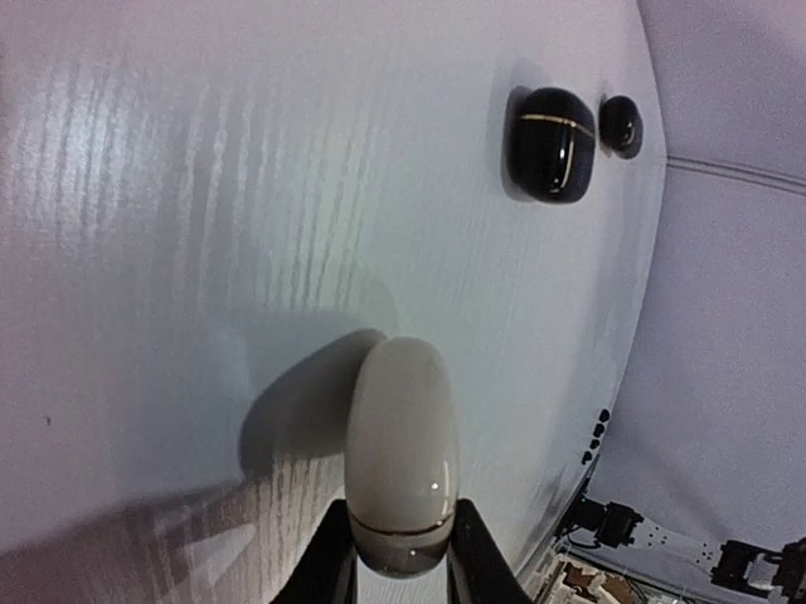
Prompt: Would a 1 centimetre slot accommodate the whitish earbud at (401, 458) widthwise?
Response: Nope.

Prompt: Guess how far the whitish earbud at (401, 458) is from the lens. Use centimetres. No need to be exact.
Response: 7

